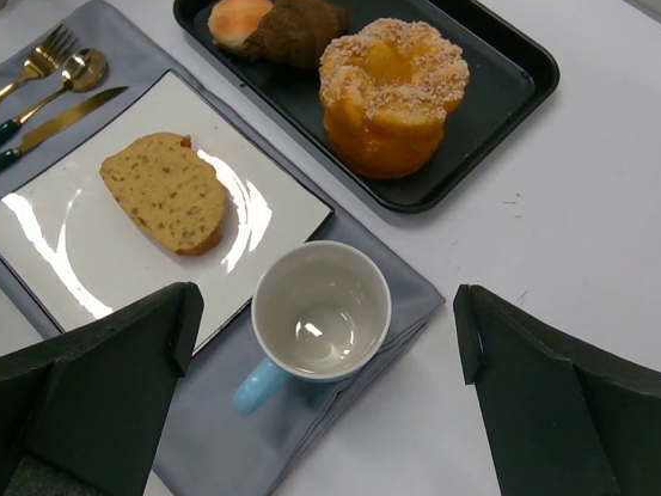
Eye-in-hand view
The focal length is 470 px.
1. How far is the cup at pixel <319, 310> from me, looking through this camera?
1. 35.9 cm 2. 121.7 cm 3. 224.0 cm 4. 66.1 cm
1
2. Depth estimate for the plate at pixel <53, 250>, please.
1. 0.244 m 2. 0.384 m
2
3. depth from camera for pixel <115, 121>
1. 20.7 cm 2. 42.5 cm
2
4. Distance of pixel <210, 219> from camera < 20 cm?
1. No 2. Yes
1
